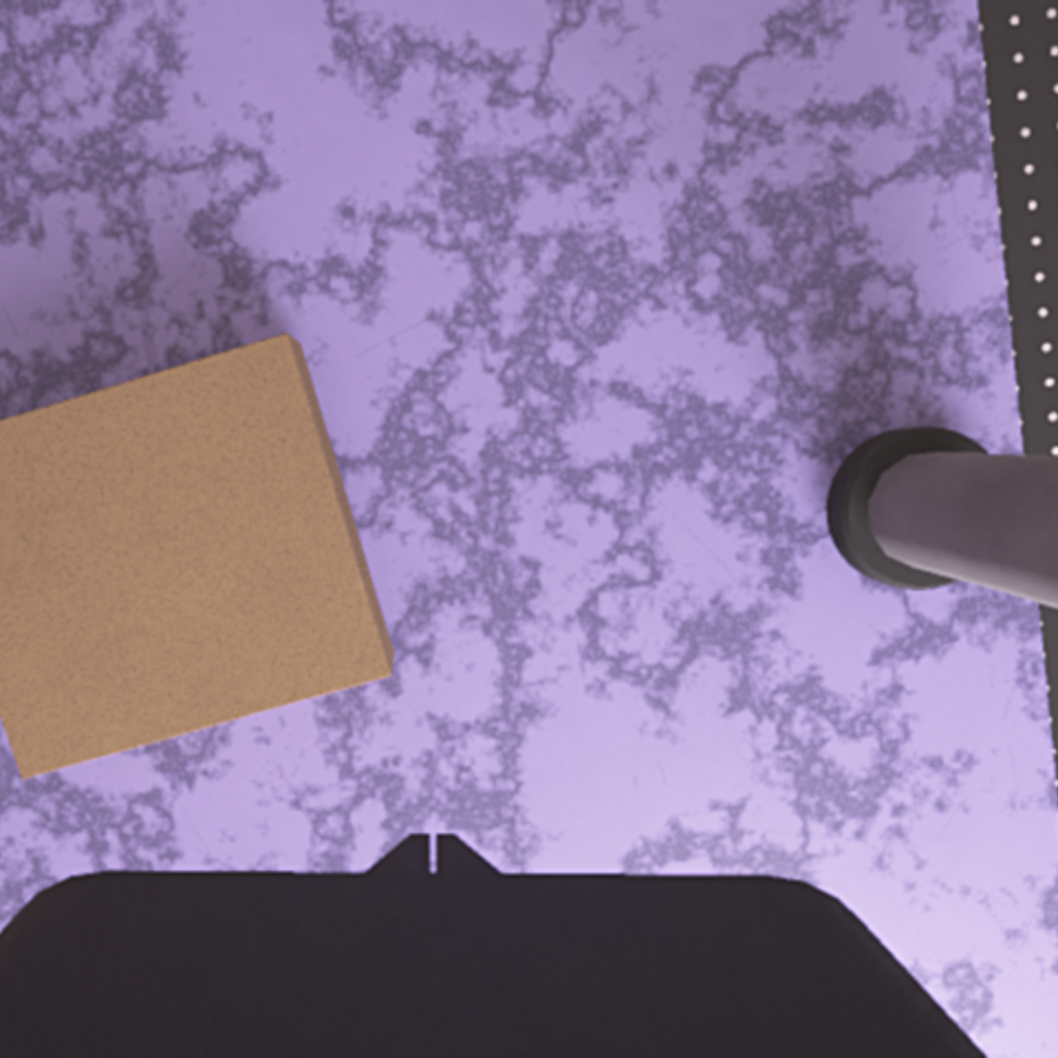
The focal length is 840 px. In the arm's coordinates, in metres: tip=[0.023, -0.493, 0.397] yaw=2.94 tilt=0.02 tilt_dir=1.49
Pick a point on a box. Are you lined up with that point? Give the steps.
Box: at (157, 556)
Going straight down, the gripper lands at: (430, 561)
Error right in the image ≈ -0.144 m
Error up in the image ≈ 0.010 m
Image right, in the arm's axes = (cos(yaw), sin(yaw)) = (cos(2.94), sin(2.94)) = (-0.980, 0.200)
Image up, in the arm's axes = (-sin(yaw), cos(yaw)) = (-0.200, -0.980)
Move = error right × image right + error up × image up = -0.144 × (-0.980, 0.200) + 0.010 × (-0.200, -0.980) = (0.139, -0.039) m
Goal = tip + move = (0.023, -0.493) + (0.139, -0.039) = (0.162, -0.532) m
Length of the move = √(0.139² + (-0.039)²) = 0.144 m
Lined up (within 0.02 m)? 0.144 ≥ 0.02, so no
